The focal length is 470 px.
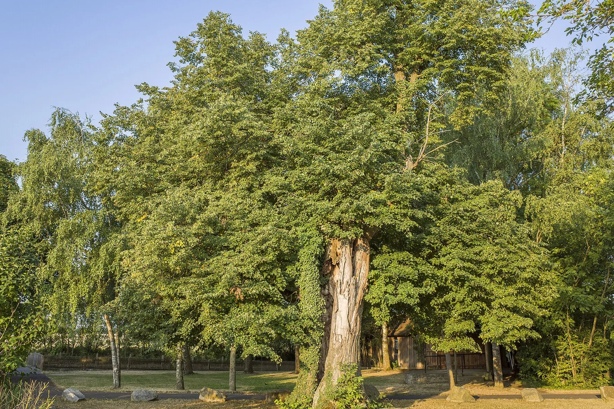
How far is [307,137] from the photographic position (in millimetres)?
15111

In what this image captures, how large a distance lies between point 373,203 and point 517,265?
22.3 feet

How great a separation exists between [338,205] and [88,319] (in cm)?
1248

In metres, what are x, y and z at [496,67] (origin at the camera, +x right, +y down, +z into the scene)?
(7.48, -5.41, 18.64)

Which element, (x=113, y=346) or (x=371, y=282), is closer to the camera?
(x=371, y=282)

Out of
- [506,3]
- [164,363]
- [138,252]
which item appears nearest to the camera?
[138,252]

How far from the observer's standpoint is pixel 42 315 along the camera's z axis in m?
7.93

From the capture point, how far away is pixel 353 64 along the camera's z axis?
57.0 ft

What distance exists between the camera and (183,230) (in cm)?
1308

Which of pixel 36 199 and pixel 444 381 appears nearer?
pixel 36 199

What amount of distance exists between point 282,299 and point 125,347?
25454 millimetres

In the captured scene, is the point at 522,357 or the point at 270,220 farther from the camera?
the point at 522,357

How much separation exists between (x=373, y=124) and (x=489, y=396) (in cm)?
1248

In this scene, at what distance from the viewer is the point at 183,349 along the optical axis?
673 inches

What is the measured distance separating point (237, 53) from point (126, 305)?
10.4 metres

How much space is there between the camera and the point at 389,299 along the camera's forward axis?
14.5 metres

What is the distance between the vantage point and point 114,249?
1834 centimetres

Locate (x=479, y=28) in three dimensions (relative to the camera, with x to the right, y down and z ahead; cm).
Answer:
(627, -640, 1717)

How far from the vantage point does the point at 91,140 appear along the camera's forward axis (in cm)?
2134

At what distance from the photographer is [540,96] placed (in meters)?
27.6

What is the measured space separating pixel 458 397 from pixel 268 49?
16.6 meters

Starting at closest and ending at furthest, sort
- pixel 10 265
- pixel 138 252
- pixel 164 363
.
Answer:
pixel 10 265 → pixel 138 252 → pixel 164 363

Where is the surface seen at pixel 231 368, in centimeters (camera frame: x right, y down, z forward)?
(-372, 809, 2319)
